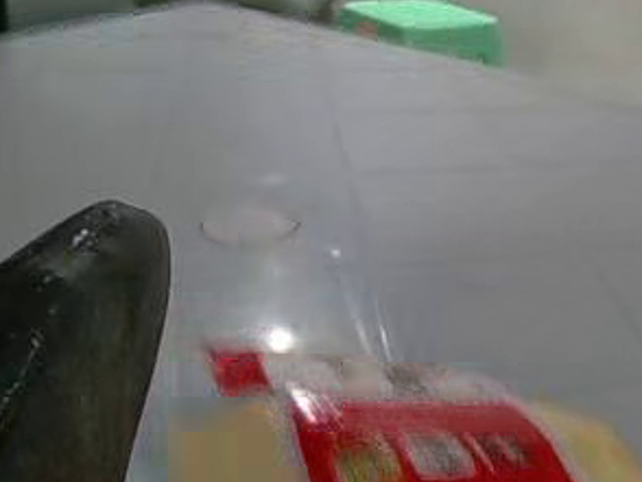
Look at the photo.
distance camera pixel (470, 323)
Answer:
37.1 cm
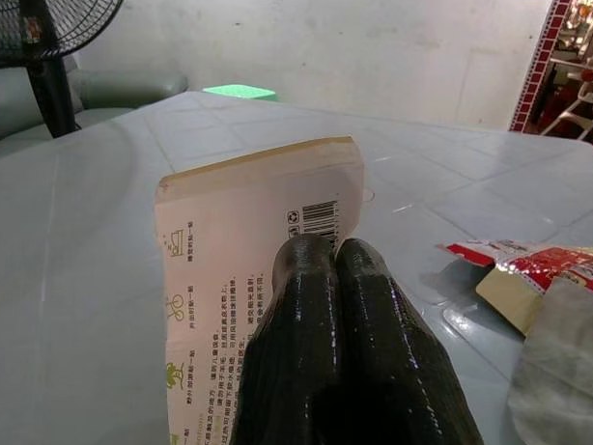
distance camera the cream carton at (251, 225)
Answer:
12.4 cm
